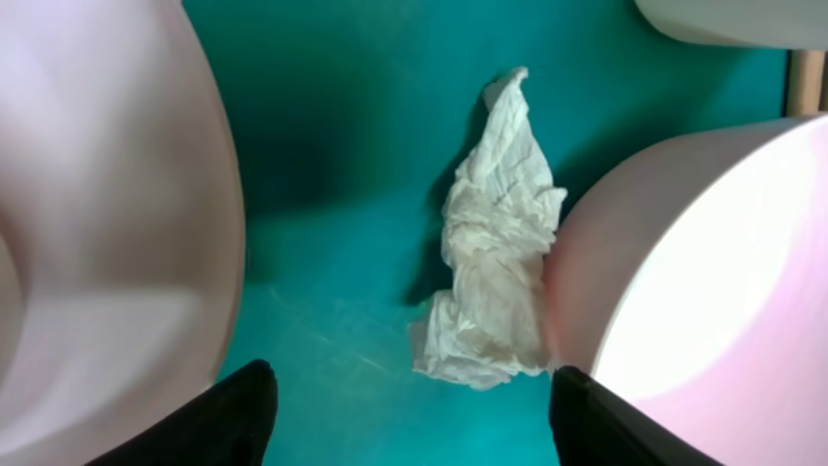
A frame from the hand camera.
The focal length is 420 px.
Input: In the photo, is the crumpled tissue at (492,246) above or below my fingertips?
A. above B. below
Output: A
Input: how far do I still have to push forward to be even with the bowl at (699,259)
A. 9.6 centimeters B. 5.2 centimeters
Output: B
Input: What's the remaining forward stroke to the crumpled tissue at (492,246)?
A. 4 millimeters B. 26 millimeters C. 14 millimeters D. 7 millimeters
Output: B
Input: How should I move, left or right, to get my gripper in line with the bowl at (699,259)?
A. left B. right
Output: B
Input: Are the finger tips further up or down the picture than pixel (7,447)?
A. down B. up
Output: B
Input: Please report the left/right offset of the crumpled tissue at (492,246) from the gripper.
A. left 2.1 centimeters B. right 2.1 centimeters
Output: B
